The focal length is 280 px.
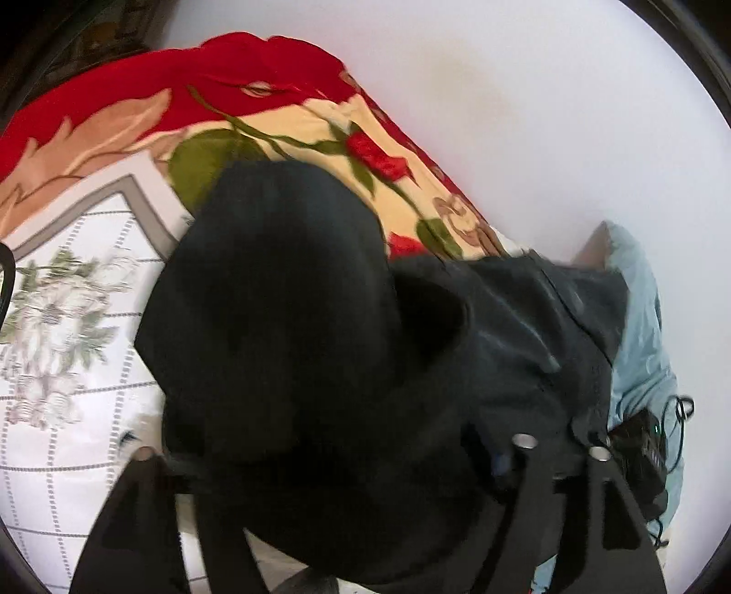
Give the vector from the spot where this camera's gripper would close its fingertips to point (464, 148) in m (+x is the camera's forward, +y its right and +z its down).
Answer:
(0.512, 0.263, -0.475)

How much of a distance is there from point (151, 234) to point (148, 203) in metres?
0.048

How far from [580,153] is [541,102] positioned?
17.7 centimetres

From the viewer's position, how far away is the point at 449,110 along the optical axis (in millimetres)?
587

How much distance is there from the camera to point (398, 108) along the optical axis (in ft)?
2.058

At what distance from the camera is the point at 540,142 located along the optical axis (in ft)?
1.808

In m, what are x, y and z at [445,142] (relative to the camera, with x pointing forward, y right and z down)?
(0.650, 0.211, -0.458)

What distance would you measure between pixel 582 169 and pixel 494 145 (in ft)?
0.890

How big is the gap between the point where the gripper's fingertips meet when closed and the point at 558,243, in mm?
845

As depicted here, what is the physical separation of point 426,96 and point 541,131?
0.327 metres

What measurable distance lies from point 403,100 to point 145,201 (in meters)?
0.686

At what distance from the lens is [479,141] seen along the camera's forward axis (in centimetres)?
61.5

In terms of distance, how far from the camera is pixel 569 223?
0.648m

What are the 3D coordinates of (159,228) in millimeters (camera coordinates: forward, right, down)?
(225, -220, -85)

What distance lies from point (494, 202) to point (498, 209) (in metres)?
0.025

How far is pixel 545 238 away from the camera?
2.327ft

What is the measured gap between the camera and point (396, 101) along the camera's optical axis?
614mm

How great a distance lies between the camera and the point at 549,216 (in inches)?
26.12

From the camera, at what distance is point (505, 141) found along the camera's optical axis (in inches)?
23.23

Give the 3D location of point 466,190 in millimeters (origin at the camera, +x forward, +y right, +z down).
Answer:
(716, 280, -342)

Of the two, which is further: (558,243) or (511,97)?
(558,243)
